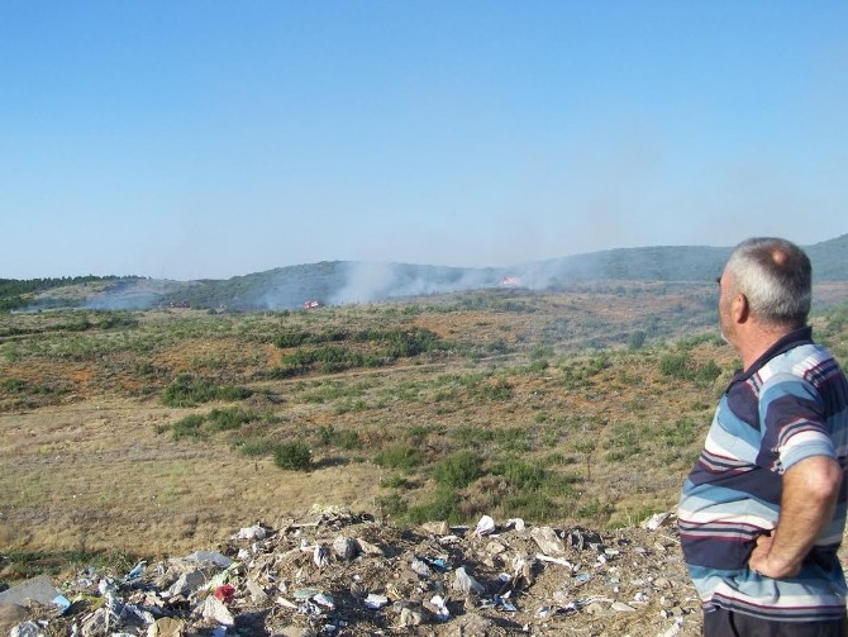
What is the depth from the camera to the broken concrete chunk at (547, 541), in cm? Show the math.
Opposite edges: (537, 527), (559, 556)
Real span across the line of sight ≈ 30.4 cm
Span in pixels = √((559 - 537)² + (556 - 527)²) = 36 px
Focal length ≈ 750 px
Depth = focal length · real span / span in pixels = 750 · 30.4 / 36 = 633.3 cm
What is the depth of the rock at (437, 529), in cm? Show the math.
Opposite edges: (422, 528), (449, 528)
Real span across the line of sight ≈ 25.8 cm
Span in pixels = 449 - 422 = 27 px
Depth = focal length · real span / span in pixels = 750 · 25.8 / 27 = 716.7 cm
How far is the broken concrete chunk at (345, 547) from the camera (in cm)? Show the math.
Opposite edges: (332, 548), (359, 548)
Real span across the line of sight ≈ 20.8 cm
Span in pixels = 359 - 332 = 27 px
Depth = focal length · real span / span in pixels = 750 · 20.8 / 27 = 577.8 cm
